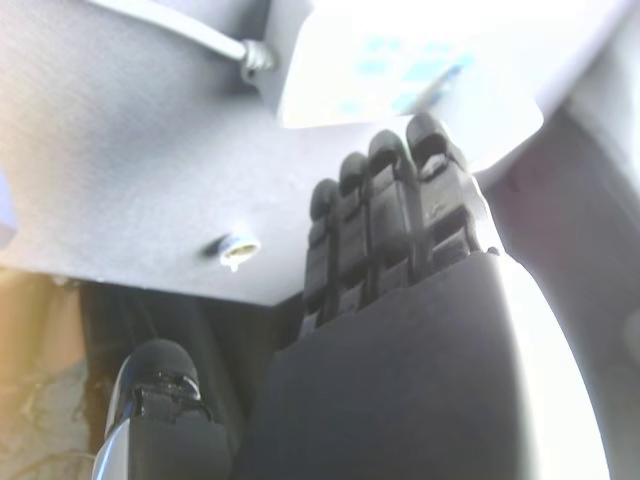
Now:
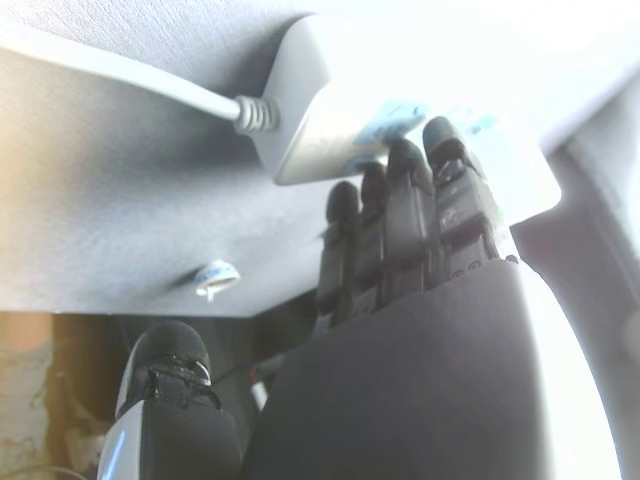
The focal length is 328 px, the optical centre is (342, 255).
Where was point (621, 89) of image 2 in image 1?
[610, 38]
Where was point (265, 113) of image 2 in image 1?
[266, 53]
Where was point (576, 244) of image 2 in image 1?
[585, 204]
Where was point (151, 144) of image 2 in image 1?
[176, 94]
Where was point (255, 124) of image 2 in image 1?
[258, 63]
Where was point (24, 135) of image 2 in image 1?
[78, 83]
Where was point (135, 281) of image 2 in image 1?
[166, 249]
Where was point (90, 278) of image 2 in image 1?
[127, 242]
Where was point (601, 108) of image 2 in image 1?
[594, 63]
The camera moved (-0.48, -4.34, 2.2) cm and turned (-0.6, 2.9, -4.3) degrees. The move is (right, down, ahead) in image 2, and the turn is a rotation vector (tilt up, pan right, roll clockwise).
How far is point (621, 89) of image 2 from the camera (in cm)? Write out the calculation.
Same point in image 1: (610, 38)
Lens distortion: too large to triangulate
Estimated depth: about 38.1 cm
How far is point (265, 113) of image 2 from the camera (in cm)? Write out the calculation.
Same point in image 1: (266, 53)
Lens distortion: small
With the camera's turn undone = (266, 53) rotated by (0.6, -2.9, 4.3) degrees = (264, 40)
Shift in y = 40 - 113 = -73 px
Pixels from centre = 40 - 255 = -215 px
Depth = (focal length * move down - pixels from centre * move ahead) / shift = (328 * (-4.34) - (-215) * 2.2) / (-73) = (-1423.52 - (-473)) / (-73) = -950.52 / (-73) = 13.0 cm
